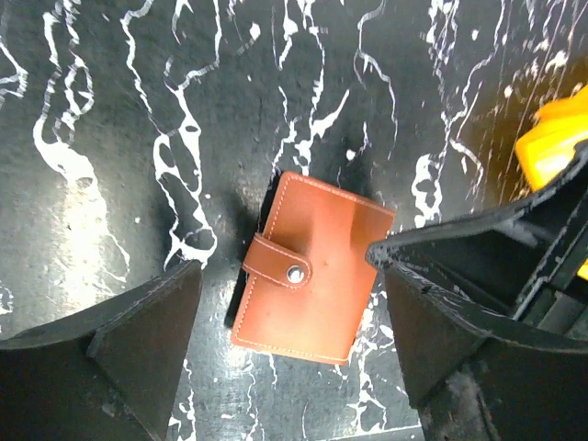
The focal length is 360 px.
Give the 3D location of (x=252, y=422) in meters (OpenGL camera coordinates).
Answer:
(-0.028, -0.127, -0.227)

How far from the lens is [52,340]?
0.07 m

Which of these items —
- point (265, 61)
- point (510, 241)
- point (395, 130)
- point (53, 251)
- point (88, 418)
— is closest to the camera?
point (88, 418)

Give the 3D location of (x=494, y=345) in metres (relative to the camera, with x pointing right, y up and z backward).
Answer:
(0.038, -0.023, -0.068)

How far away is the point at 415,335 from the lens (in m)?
0.11

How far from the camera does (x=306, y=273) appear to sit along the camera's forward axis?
0.650 feet

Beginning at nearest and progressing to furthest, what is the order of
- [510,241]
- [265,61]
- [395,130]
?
[510,241] < [265,61] < [395,130]

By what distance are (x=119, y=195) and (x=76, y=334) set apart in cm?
13.2

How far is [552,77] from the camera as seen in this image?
0.27m

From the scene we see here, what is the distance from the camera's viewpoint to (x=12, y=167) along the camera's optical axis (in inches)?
6.76

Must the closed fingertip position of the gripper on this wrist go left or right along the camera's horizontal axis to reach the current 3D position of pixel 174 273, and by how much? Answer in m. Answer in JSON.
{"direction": "left", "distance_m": 0.040}

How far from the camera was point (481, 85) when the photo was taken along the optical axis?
25.2cm

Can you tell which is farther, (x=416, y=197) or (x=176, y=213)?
(x=416, y=197)

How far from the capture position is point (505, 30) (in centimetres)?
25.3

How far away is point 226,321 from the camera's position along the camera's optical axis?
0.703 ft

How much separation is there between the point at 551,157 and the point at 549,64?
3.50 inches

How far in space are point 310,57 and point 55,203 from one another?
6.33 inches

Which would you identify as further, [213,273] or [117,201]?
[213,273]

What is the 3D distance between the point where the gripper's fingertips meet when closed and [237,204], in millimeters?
73

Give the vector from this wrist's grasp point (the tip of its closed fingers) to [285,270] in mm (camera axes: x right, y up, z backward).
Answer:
(-4, -6, -48)

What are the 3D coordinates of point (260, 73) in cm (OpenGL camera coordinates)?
(-2.0, 8.6, -20.3)

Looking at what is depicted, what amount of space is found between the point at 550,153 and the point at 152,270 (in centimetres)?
26.0

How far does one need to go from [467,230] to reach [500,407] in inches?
3.60

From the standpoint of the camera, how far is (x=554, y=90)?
0.27 metres

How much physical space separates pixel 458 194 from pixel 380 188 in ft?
0.21

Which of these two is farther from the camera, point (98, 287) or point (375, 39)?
point (375, 39)

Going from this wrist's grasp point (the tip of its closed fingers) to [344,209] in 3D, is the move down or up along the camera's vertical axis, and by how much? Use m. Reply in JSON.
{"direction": "up", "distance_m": 0.028}
